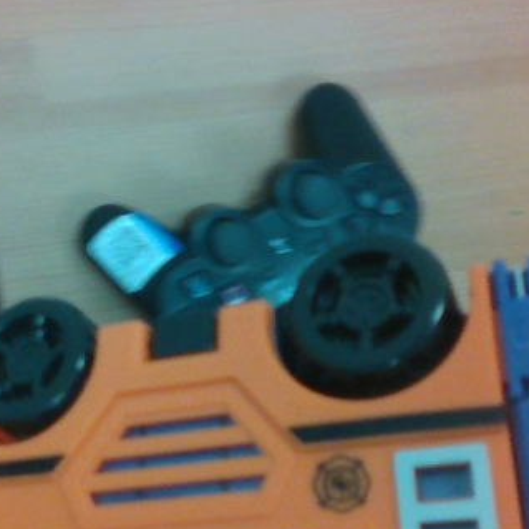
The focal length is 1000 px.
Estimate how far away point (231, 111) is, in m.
0.481
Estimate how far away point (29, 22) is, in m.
0.469
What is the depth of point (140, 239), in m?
0.442
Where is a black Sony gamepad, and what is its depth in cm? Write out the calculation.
Location: (339, 194)
Endpoints: (126, 293), (387, 148)
Size in pixels = sqrt((387 - 126)^2 + (293 - 148)^2) = 299 px
Actual size ≈ 13.1 cm
Depth = focal length * actual size / size in pixels = 1000 * 13.1 / 299 = 43.8 cm
